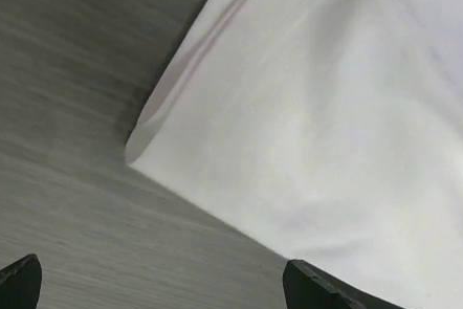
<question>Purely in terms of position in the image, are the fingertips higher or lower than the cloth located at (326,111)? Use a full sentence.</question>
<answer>The fingertips are lower in the image.</answer>
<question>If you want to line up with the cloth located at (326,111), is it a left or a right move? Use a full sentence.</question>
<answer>Compared with the jaws, the cloth is off to the right.</answer>
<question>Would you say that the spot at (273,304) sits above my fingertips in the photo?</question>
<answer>No.</answer>
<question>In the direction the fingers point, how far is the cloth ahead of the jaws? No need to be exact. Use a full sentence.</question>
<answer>The forward distance from the fingertips along the gripper's axis to the cloth is 91 mm.</answer>
